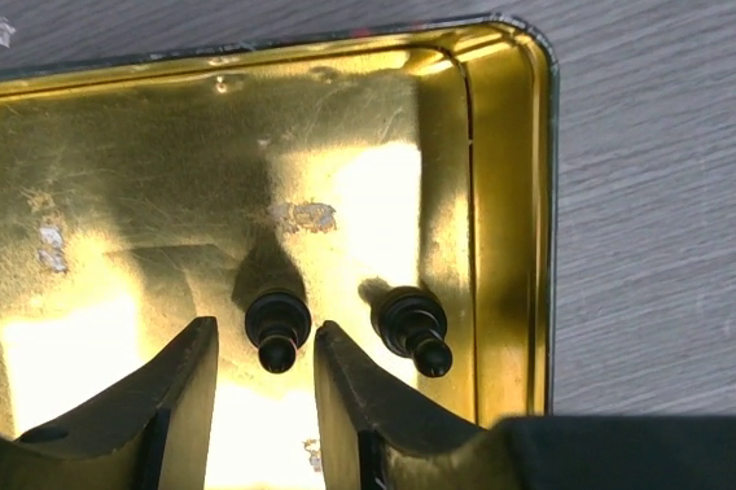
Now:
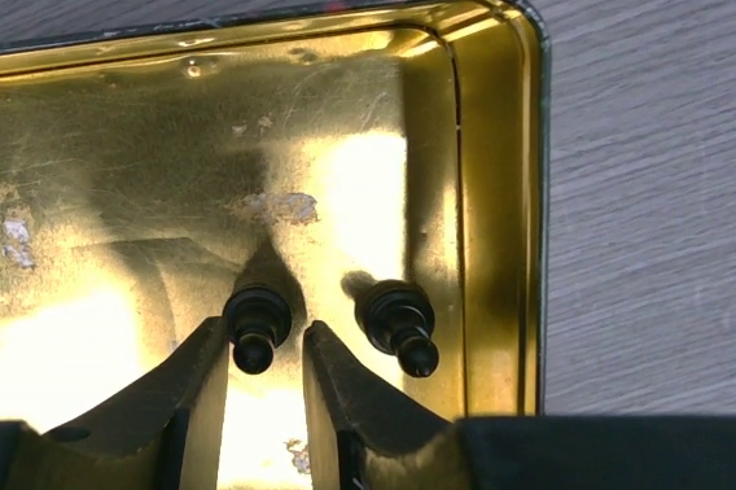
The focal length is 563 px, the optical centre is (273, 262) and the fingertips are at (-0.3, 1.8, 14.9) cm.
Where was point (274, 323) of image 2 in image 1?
[295, 326]
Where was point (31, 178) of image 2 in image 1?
[66, 187]
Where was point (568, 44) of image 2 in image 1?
[574, 64]
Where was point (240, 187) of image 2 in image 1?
[263, 197]
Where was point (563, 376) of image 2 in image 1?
[569, 380]
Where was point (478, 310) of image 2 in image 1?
[489, 315]
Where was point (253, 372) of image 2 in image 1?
[276, 372]
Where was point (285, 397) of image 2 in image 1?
[303, 397]
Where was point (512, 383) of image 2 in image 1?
[521, 385]
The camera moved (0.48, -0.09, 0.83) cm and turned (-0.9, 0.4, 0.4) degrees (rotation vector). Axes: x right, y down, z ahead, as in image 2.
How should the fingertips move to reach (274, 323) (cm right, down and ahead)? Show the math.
In image 1: (295, 326)
Lens distortion: small
Corrected for the turn = (295, 326) rotated by (0.9, -0.4, -0.4) degrees = (291, 317)
Disparity in x = 291 - 274 = 17 px
Pixels from centre = 291 - 273 = 18 px
Depth = (focal length * move right - pixels from centre * move ahead) / disparity = (563 * 0.48 - 18 * 0.83) / 17 = (270.24 - 14.94) / 17 = 255.3 / 17 = 15.0 cm
Right of the camera = (x - centre x) * depth / focal length = (274 - 273) * 15.0 / 563 = 0.0 cm
Down from the camera = (y - centre y) * depth / focal length = (323 - 262) * 15.0 / 563 = 1.6 cm
Offset = (right, down, depth) - fingertips = (0.0, 1.6, 15.0) - (-0.3, 1.8, 14.9) = (0.3, -0.2, 0.1) cm
Between the fingers? yes
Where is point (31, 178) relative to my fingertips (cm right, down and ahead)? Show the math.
In image 1: (66, 187)
Lens distortion: small
Corrected for the turn = (66, 187) rotated by (0.9, -0.4, -0.4) degrees = (61, 179)
Disparity in x = 61 - 31 = 30 px
Pixels from centre = 61 - 273 = -212 px
Depth = (focal length * move right - pixels from centre * move ahead) / disparity = (563 * 0.48 - (-212) * 0.83) / 30 = (270.24 - (-175.96)) / 30 = 446.2 / 30 = 14.9 cm
Right of the camera = (x - centre x) * depth / focal length = (31 - 273) * 14.9 / 563 = -6.4 cm
Down from the camera = (y - centre y) * depth / focal length = (178 - 262) * 14.9 / 563 = -2.2 cm
Offset = (right, down, depth) - fingertips = (-6.4, -2.2, 14.9) - (-0.3, 1.8, 14.9) = (-6.1, -4.0, 0.0) cm
Between the fingers? no
